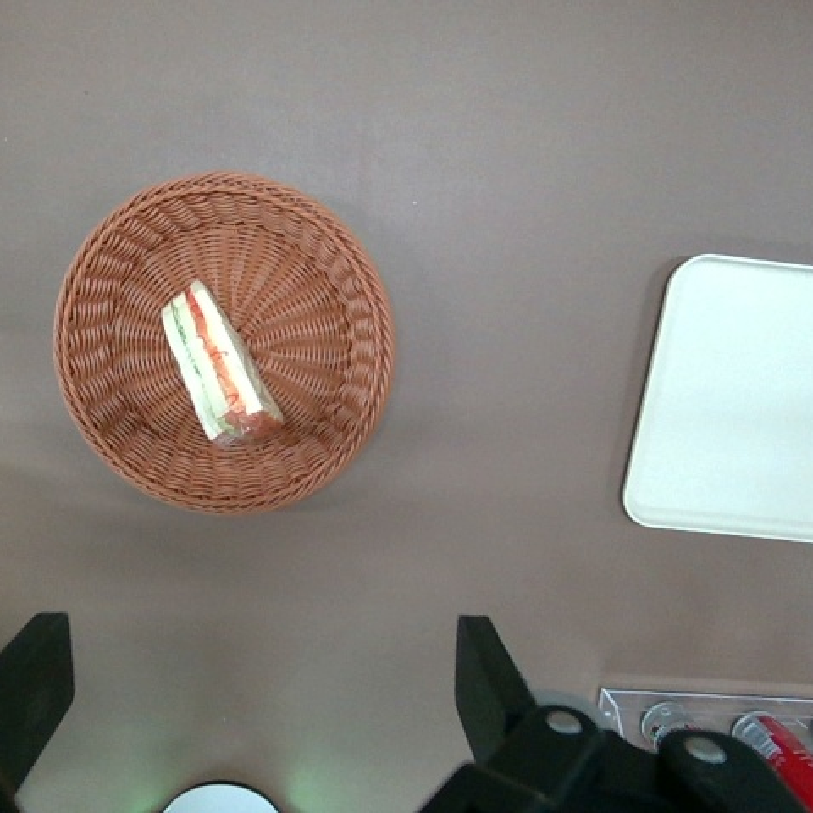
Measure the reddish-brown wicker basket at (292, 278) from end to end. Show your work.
Real size ≈ 29.0 cm
Edges: (224, 173), (224, 512)
Size in pixels = 512 − 173 = 339 px
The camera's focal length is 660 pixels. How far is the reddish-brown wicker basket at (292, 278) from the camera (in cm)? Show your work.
Depth = focal length × real size ÷ size in pixels = 660 × 29.0 ÷ 339 = 56.5 cm
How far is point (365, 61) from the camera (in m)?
0.565
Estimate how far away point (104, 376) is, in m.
0.599
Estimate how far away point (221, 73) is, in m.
0.566
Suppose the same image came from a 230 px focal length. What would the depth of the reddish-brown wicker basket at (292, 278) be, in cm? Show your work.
Depth = focal length × real size ÷ size in pixels = 230 × 29.0 ÷ 339 = 19.7 cm
